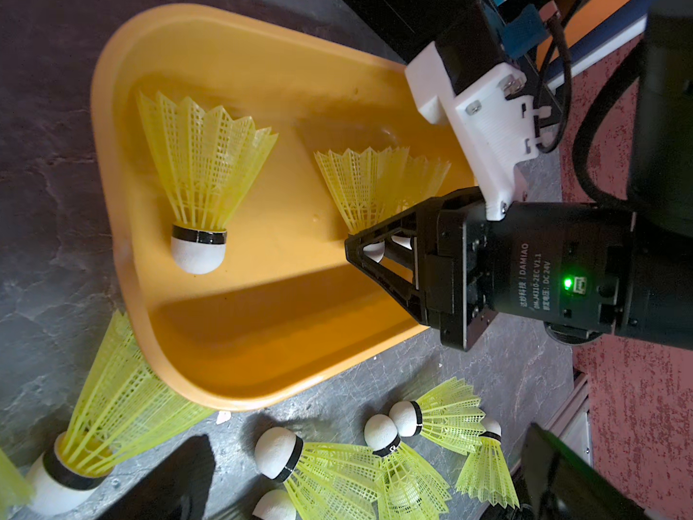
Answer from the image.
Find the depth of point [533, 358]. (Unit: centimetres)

47.6 cm

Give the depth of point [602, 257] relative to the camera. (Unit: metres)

0.128 m

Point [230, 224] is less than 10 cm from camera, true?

No

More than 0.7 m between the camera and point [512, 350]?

No

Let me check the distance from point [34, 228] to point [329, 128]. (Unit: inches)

7.0 in

